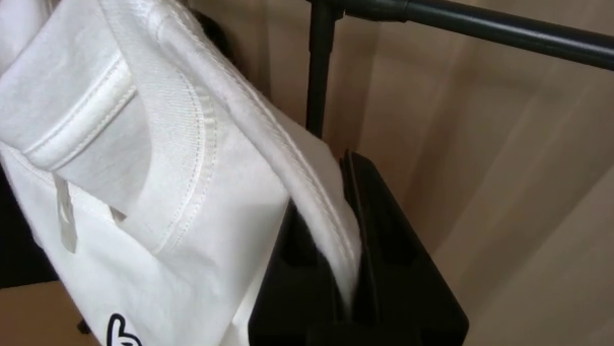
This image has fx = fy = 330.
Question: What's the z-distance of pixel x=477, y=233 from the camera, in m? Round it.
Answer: Around 0.70 m.

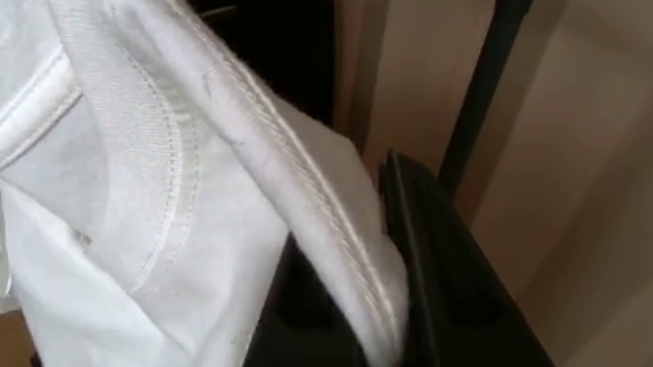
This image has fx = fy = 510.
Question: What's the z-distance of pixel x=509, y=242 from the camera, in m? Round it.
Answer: Around 0.79 m.

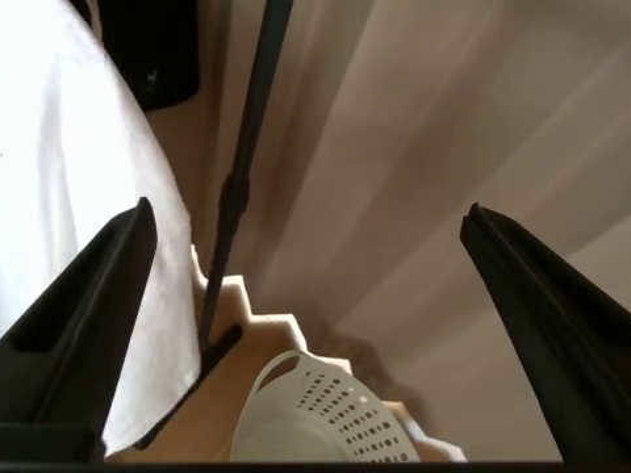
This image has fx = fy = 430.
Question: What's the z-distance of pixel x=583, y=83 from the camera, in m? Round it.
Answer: Around 0.50 m.

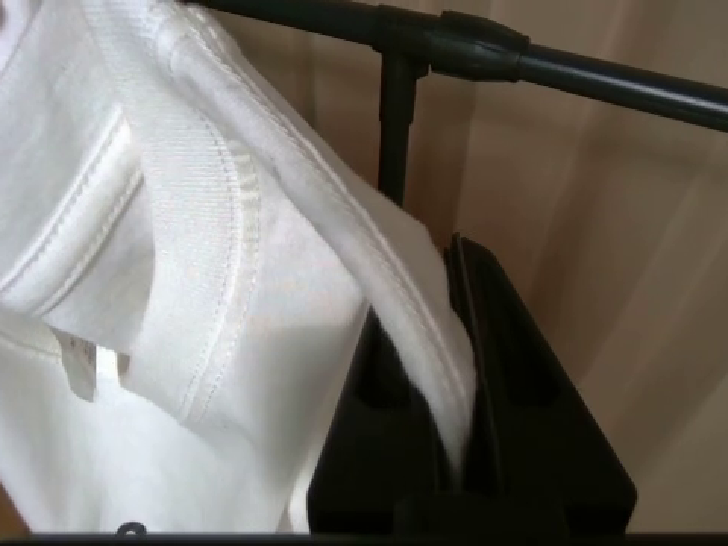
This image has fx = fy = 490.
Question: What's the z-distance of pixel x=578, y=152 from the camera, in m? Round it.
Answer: Around 0.55 m.

